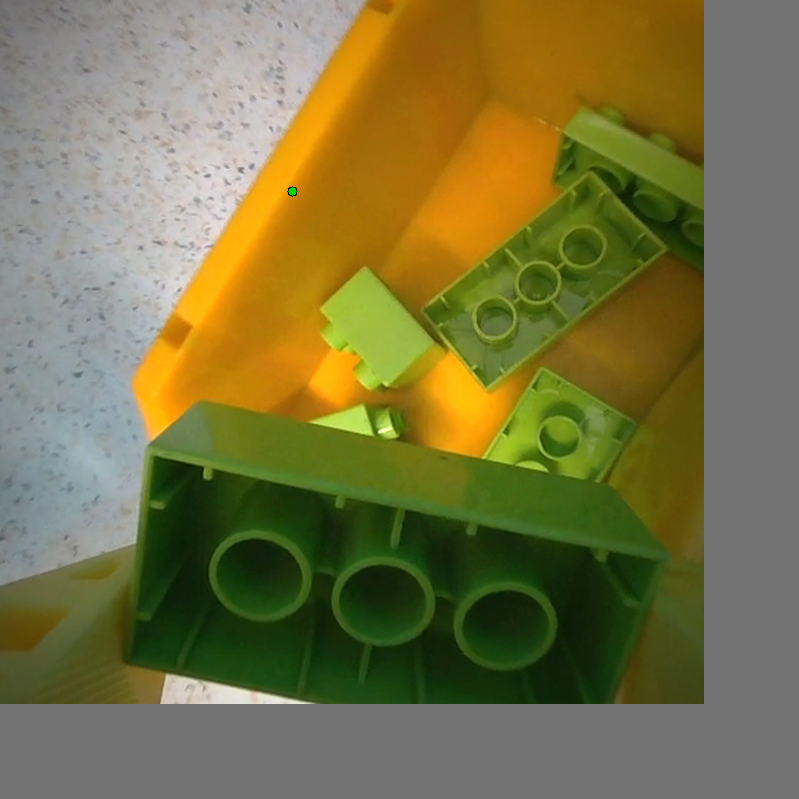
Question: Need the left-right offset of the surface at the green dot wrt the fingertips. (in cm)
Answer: 1.9 centimetres to the left

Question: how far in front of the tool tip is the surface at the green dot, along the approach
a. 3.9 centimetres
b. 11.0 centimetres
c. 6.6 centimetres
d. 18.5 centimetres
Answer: c

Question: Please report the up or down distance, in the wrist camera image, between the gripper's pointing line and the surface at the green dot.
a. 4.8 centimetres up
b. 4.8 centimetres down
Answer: a

